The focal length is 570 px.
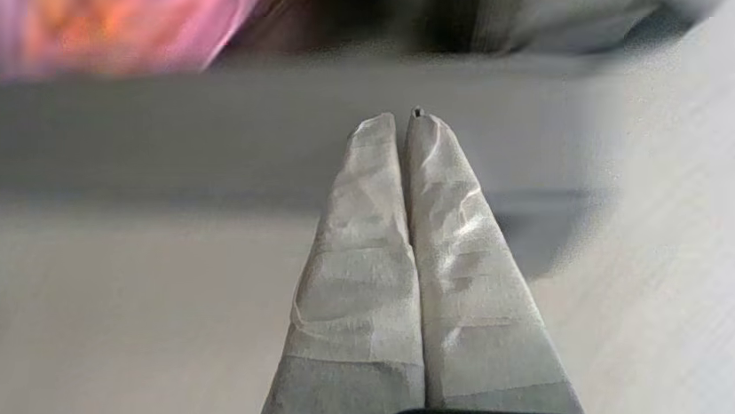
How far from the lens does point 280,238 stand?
1.315 feet

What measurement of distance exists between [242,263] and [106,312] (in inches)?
4.31

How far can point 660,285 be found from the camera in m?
0.380

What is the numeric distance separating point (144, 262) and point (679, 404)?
14.65 inches

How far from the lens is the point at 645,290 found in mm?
381

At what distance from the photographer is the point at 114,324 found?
1.358 feet

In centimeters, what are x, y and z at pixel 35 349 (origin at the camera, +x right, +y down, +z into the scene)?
(-24.8, 10.6, 42.1)

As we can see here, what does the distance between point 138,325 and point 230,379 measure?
77mm

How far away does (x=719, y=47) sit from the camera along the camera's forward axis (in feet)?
1.219

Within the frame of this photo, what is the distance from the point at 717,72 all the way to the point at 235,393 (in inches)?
15.29

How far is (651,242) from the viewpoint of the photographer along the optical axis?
380mm

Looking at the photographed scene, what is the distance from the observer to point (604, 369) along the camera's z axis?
385 mm

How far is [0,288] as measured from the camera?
0.421 meters

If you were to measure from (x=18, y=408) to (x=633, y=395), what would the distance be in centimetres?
43.6

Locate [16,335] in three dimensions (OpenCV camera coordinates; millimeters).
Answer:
(-264, 96, 422)

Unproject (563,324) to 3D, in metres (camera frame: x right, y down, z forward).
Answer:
(0.128, 0.077, 0.388)

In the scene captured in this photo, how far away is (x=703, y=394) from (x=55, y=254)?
455 mm

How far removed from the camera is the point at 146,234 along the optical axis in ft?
1.340
